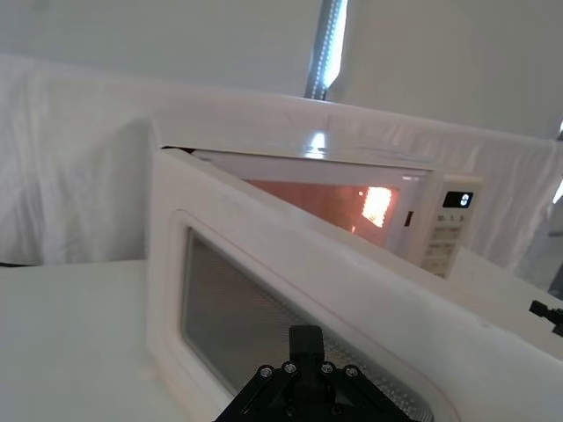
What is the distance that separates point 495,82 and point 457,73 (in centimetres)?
18.2

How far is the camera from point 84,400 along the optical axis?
13.50 inches

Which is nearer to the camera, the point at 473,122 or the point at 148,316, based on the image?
the point at 148,316

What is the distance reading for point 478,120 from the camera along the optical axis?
3.994ft

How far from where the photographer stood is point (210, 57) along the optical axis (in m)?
0.82

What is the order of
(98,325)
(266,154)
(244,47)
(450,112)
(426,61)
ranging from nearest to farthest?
(266,154) → (98,325) → (244,47) → (426,61) → (450,112)

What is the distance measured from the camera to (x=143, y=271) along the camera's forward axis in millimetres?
580

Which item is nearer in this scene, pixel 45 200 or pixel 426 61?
pixel 45 200

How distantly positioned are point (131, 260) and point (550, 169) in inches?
51.89

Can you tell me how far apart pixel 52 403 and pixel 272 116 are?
1.795 ft

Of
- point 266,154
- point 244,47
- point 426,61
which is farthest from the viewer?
point 426,61

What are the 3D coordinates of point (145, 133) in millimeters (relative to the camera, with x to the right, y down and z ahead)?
(-241, -135, 602)

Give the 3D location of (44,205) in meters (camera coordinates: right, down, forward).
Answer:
(-0.402, -0.010, 0.578)

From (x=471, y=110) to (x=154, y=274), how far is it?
120.7 cm

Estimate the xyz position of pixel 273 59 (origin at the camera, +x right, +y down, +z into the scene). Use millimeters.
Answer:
(-29, -386, 883)

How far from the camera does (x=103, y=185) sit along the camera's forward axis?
60.5 cm

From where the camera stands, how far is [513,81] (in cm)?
120.9

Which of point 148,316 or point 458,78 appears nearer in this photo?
point 148,316

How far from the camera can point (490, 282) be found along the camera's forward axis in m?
0.78

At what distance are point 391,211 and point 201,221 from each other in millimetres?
273

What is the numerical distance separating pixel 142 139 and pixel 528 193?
122.3cm

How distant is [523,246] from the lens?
129.6 cm

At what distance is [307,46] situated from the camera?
0.91m
